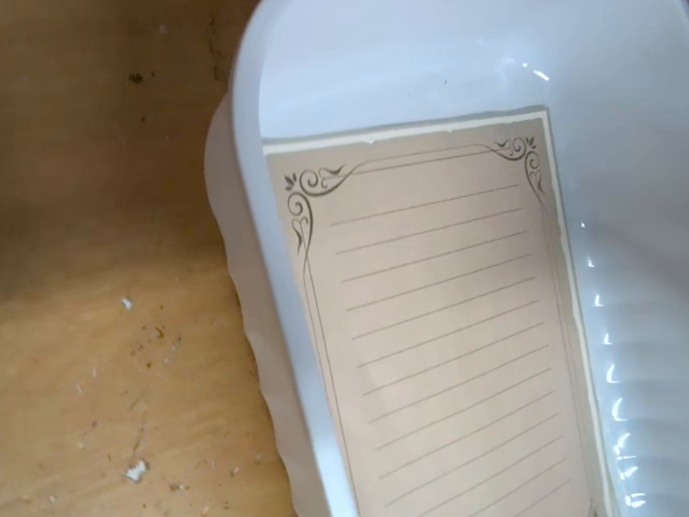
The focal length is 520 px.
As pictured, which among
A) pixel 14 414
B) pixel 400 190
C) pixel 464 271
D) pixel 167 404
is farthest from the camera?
pixel 464 271

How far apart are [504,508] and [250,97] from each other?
23.2cm

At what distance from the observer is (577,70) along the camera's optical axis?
0.286 m

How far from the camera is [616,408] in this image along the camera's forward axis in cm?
32.3

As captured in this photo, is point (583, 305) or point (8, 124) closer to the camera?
point (8, 124)

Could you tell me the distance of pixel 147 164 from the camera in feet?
0.601

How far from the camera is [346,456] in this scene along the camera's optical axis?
21.9 centimetres

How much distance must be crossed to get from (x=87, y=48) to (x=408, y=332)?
17.3cm

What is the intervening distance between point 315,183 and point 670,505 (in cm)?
26.4

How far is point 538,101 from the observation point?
29.9 centimetres

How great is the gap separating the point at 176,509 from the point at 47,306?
8.4 centimetres

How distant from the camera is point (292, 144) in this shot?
21.3 centimetres

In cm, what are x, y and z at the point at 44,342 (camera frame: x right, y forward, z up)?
(-10.1, 15.8, -2.7)

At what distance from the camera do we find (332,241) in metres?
0.223

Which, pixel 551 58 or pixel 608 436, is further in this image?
pixel 608 436

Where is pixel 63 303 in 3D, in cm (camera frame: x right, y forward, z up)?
(-9.7, 16.2, -1.4)

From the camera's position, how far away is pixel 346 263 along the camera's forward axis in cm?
22.7

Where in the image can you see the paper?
(450, 330)
